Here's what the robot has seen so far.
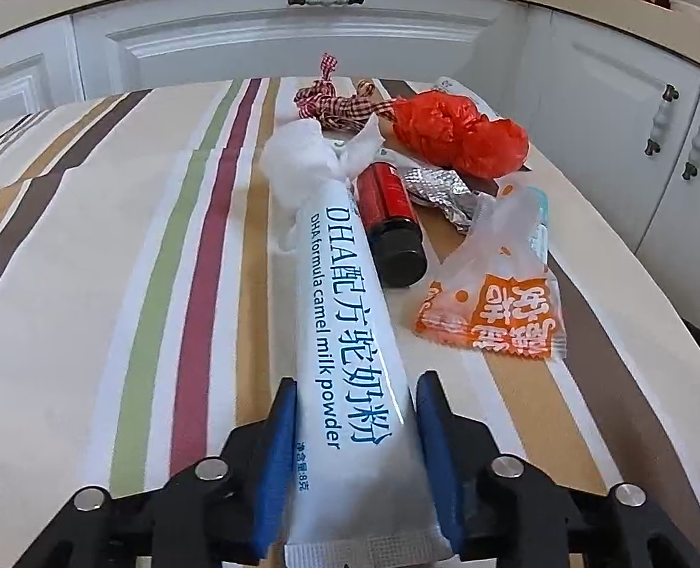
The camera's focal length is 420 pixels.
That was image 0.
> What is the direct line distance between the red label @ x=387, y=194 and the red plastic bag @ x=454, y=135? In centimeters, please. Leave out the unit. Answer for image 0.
7.7
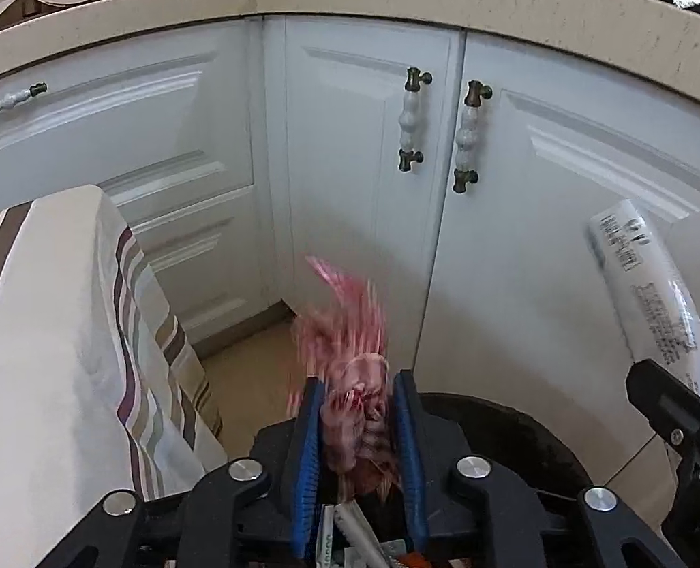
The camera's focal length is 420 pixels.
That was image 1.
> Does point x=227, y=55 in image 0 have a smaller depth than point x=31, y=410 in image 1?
Nope
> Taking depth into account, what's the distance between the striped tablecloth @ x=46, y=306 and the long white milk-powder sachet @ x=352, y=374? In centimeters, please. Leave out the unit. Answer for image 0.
14.3
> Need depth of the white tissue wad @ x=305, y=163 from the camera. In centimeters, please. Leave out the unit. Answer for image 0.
17.7
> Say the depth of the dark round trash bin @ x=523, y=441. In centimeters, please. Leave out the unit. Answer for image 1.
33.4
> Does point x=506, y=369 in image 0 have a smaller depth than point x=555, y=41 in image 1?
Yep
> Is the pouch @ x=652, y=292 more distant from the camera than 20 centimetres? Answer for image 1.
Nope
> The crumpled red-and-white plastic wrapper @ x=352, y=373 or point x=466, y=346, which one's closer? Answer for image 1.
crumpled red-and-white plastic wrapper @ x=352, y=373
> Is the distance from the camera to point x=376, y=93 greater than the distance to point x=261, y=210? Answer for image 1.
Nope
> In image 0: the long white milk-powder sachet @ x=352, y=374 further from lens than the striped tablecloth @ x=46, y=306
Nope
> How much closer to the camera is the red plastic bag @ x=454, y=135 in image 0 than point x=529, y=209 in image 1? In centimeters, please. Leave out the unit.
15.1
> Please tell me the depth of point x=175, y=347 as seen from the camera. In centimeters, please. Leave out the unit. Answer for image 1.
47.5
